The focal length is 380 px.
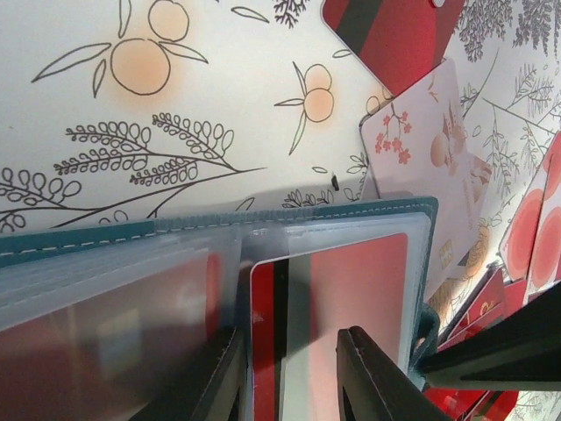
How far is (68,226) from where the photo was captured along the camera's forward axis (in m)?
0.071

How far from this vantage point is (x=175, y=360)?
0.286ft

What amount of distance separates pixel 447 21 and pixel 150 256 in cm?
12.4

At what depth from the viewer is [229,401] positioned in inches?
3.09

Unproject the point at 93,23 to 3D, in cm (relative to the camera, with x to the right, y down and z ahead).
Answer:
(-3.3, -3.3, 6.7)

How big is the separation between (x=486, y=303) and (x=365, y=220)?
0.122m

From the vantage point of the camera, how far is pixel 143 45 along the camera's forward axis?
73 millimetres

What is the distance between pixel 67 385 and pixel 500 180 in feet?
0.623

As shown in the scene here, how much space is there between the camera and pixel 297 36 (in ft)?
0.308

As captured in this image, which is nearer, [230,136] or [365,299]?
[230,136]

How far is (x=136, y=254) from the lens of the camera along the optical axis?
0.080m

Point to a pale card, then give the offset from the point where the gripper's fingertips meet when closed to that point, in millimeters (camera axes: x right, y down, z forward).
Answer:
(425, 132), offset (48, -62, 38)

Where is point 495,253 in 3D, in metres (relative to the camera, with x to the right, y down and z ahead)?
(0.112, 0.022, 0.194)

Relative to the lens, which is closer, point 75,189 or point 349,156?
point 75,189

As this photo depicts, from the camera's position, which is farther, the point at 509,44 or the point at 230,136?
the point at 509,44

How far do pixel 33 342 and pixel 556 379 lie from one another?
0.173m

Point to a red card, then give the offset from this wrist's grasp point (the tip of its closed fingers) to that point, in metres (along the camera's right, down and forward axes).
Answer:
(390, 35), offset (0.030, -0.087, 0.019)

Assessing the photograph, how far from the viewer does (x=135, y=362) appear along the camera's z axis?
82 mm

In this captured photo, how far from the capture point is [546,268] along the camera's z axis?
0.811 ft
